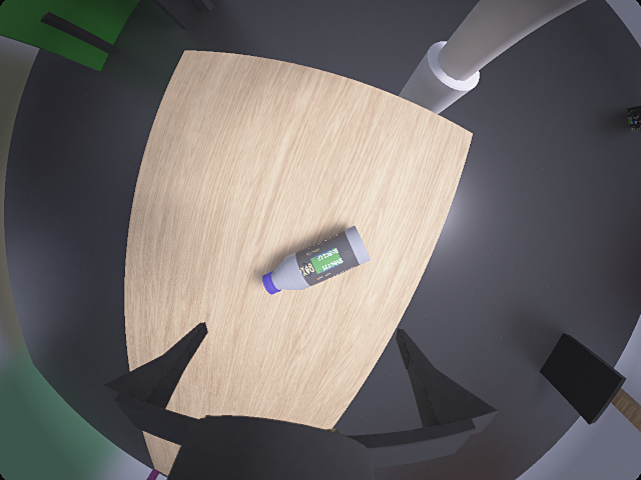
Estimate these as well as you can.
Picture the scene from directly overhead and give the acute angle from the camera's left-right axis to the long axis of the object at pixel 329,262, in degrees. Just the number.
26
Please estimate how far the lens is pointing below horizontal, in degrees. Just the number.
79
